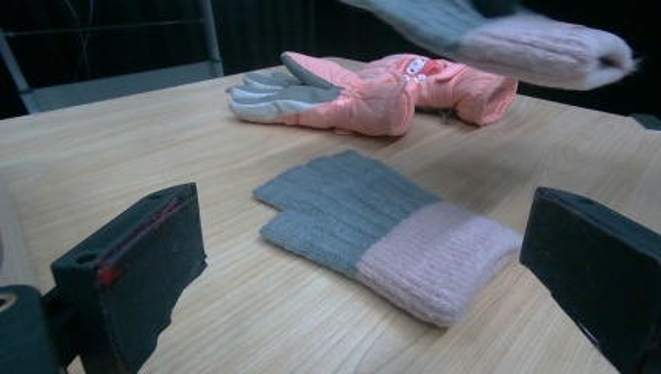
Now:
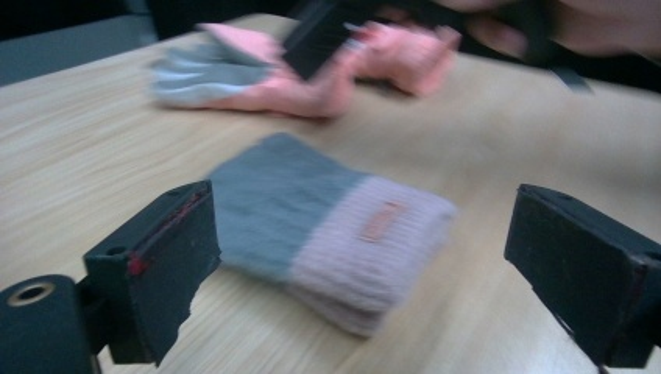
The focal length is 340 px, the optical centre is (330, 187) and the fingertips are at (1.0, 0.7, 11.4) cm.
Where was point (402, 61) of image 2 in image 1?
[464, 93]
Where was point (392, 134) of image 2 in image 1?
[452, 155]
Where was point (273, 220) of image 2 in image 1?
[341, 222]
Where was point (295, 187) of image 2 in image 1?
[363, 196]
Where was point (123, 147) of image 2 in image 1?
[203, 148]
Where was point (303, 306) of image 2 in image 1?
[369, 291]
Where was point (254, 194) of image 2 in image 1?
[324, 197]
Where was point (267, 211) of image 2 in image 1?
[336, 213]
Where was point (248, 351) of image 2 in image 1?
[314, 323]
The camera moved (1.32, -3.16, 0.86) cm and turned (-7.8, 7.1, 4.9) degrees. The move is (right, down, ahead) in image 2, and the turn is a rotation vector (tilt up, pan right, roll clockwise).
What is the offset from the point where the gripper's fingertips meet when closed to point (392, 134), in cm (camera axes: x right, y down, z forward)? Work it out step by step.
In image 1: (452, 155)
Lens distortion: small
With the camera's turn undone = (452, 155) rotated by (7.8, -7.1, -4.9) degrees = (403, 101)
Parallax in y = 101 - 134 = -33 px
Pixels from centre = 101 - 187 = -86 px
Depth = (focal length * move down - pixels from centre * move ahead) / parallax = (340 * (-3.16) - (-86) * 0.86) / (-33) = (-1074.4 - (-73.96)) / (-33) = -1000.44 / (-33) = 30.3 cm
Right of the camera = (x - centre x) * depth / focal length = (392 - 330) * 30.3 / 340 = 5.5 cm
Down from the camera = (y - centre y) * depth / focal length = (134 - 187) * 30.3 / 340 = -4.7 cm
From the fingertips = (right, down, depth) - fingertips = (5.5, -4.7, 30.3) - (1.0, 0.7, 11.4) = (4.5, -5.4, 18.9) cm
Between the fingers? no
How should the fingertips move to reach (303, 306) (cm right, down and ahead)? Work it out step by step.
In image 1: (369, 291)
Lens distortion: small
With the camera's turn undone = (369, 291) rotated by (7.8, -7.1, -4.9) degrees = (333, 240)
Parallax in y = 240 - 306 = -66 px
Pixels from centre = 240 - 187 = 53 px
Depth = (focal length * move down - pixels from centre * move ahead) / parallax = (340 * (-3.16) - 53 * 0.86) / (-66) = (-1074.4 - 45.58) / (-66) = -1119.98 / (-66) = 17.0 cm
Right of the camera = (x - centre x) * depth / focal length = (303 - 330) * 17.0 / 340 = -1.4 cm
Down from the camera = (y - centre y) * depth / focal length = (306 - 187) * 17.0 / 340 = 6.0 cm
From the fingertips = (right, down, depth) - fingertips = (-1.4, 6.0, 17.0) - (1.0, 0.7, 11.4) = (-2.4, 5.3, 5.6) cm
Between the fingers? no
